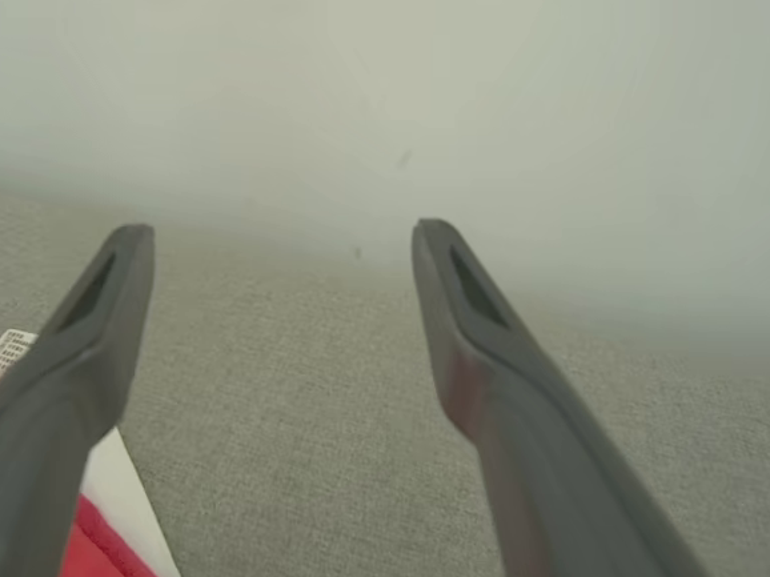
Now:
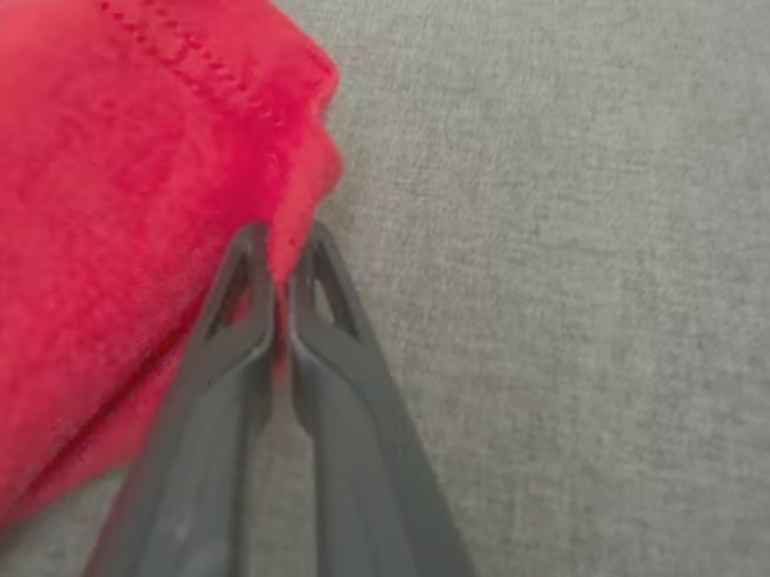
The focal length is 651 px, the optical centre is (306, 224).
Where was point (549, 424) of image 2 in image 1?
out of view
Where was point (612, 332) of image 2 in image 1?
out of view
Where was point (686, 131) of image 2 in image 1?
out of view
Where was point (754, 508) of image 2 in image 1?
out of view
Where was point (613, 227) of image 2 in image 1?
out of view
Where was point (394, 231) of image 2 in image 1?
out of view
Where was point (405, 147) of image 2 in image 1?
out of view
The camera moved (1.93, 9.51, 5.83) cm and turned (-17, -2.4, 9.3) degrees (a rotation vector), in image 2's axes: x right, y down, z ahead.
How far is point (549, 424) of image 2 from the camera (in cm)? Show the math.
In image 1: out of view, so can't triangulate
Depth by eye ≈ 10.1 cm
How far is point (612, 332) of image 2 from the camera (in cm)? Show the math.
In image 1: out of view, so can't triangulate
Depth by eye ≈ 10.8 cm
